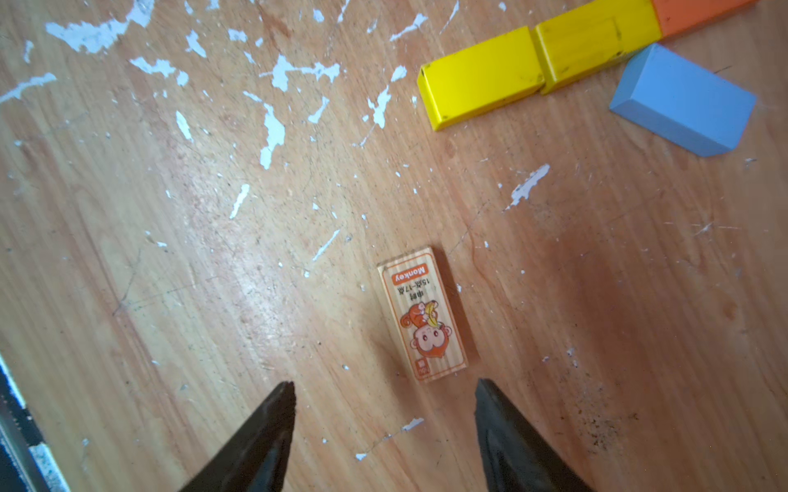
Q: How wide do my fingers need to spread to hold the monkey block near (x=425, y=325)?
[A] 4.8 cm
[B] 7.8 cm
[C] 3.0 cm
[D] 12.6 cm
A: C
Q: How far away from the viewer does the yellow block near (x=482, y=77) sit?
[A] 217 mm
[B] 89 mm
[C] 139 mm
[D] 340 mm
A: C
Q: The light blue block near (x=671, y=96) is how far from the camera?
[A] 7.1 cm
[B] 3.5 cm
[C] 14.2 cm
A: C
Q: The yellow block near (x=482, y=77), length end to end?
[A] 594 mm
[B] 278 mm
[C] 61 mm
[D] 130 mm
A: C
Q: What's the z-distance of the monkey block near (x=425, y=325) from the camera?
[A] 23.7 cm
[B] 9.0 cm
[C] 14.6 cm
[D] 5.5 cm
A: C
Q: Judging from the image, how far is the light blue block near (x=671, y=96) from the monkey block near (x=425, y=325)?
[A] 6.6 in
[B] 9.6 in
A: A
